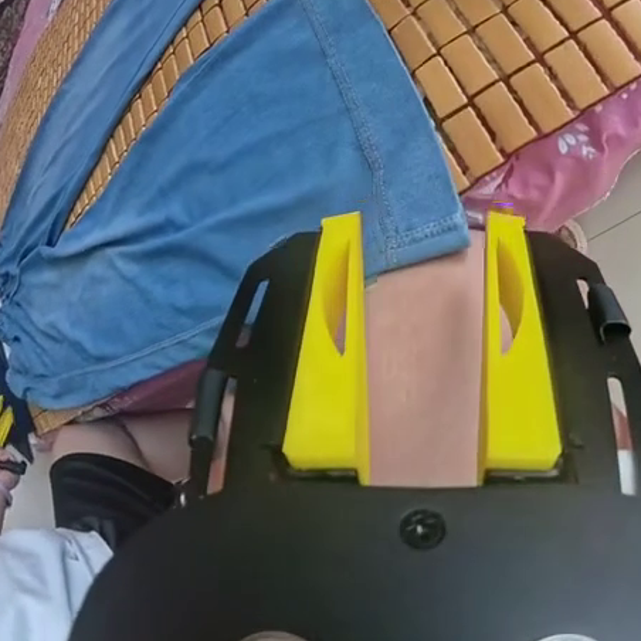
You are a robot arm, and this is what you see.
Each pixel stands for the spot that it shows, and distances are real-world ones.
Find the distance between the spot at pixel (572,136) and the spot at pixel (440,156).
0.070 m
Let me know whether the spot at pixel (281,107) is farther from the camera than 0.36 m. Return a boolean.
false
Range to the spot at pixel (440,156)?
0.170 m
